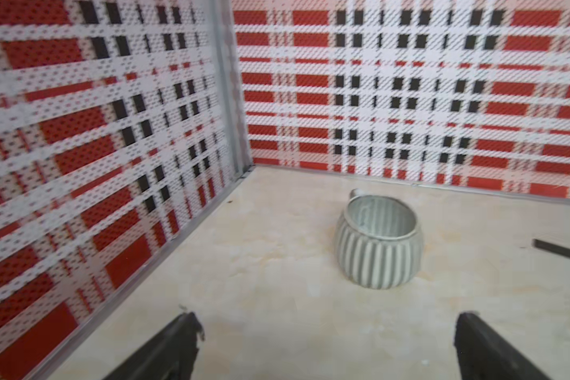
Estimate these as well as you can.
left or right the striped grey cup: Right
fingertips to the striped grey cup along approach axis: 156 millimeters
